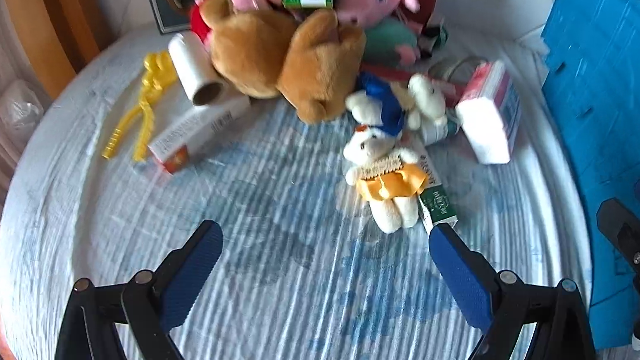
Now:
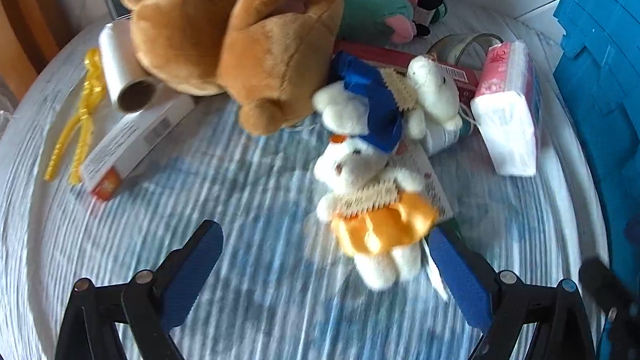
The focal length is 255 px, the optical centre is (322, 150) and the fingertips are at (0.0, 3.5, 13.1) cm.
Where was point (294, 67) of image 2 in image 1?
[335, 79]
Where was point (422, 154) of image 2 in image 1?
[419, 143]
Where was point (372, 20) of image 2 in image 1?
[385, 48]
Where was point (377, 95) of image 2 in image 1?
[387, 100]
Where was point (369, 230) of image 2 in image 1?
[382, 186]
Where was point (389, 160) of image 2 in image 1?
[396, 144]
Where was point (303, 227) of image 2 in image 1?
[335, 190]
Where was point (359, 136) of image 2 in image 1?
[375, 126]
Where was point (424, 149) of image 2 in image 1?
[421, 140]
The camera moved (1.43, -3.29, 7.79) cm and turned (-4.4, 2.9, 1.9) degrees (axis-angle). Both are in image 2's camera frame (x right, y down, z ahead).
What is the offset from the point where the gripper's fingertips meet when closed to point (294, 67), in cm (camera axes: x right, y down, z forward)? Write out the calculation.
Match in image 1: (335, 79)
Lens distortion: too large to triangulate
Depth by eye ~ 13.9 cm
Right of the camera ~ -1.6 cm
Down from the camera ~ -4.8 cm
From the fingertips = (right, down, depth) - fingertips = (-1.6, -4.8, 13.9) - (0.0, 3.5, 13.1) = (-1.6, -8.3, 0.8) cm
Between the fingers? no
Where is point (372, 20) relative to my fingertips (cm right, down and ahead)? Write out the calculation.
Match in image 1: (385, 48)
Lens distortion: too large to triangulate
Depth by eye ~ 20.5 cm
Right of the camera ~ 4.5 cm
Down from the camera ~ -11.7 cm
From the fingertips = (right, down, depth) - fingertips = (4.5, -11.7, 20.5) - (0.0, 3.5, 13.1) = (4.5, -15.2, 7.4) cm
Between the fingers? no
